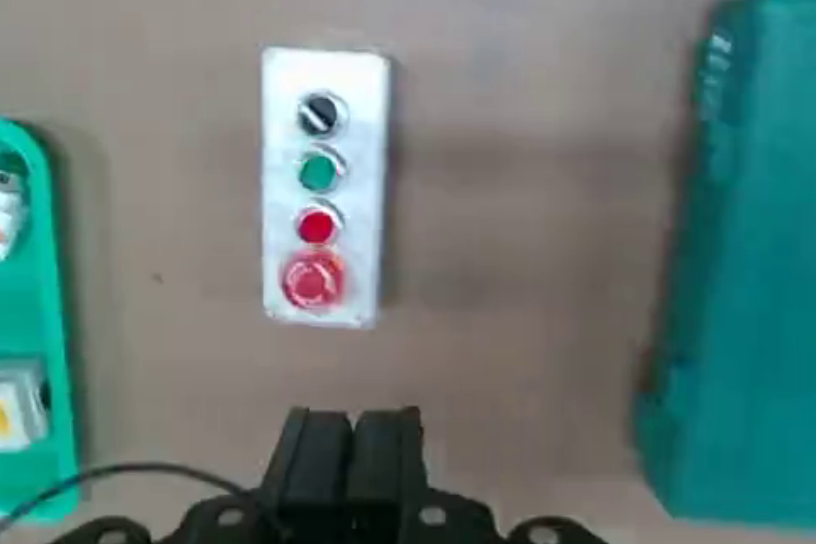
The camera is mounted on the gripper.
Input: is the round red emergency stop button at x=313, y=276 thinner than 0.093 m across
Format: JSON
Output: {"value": true}
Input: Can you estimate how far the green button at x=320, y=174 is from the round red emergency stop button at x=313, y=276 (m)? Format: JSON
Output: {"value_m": 0.063}
